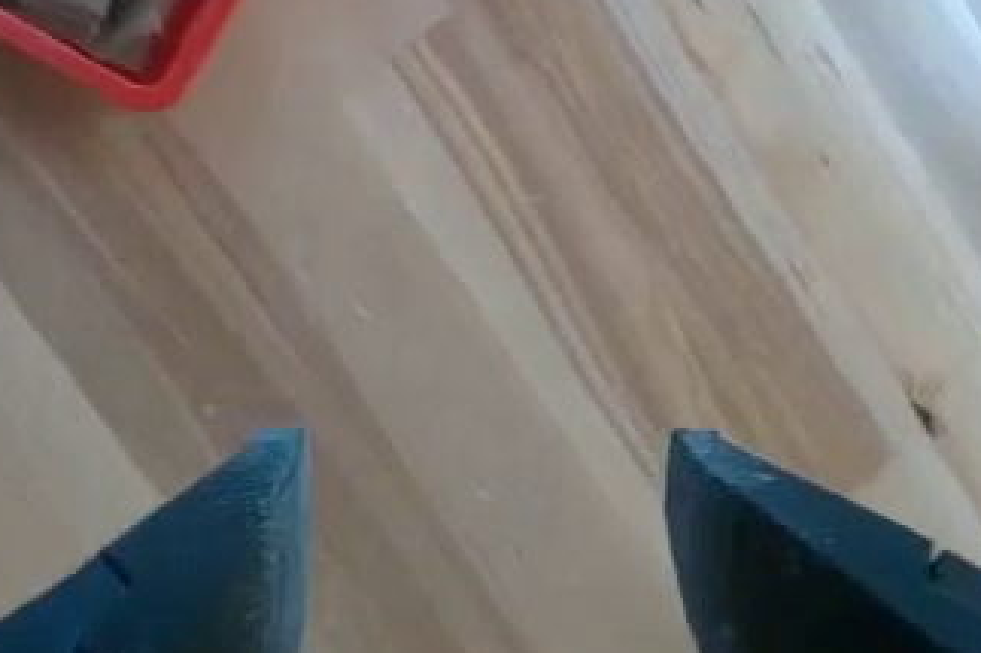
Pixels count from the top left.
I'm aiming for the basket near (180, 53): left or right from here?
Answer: left
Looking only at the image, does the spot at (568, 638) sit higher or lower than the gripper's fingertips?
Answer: lower
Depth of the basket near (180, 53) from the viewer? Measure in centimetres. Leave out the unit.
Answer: 18.9
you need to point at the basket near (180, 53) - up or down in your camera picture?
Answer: up
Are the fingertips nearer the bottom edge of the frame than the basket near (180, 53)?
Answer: yes
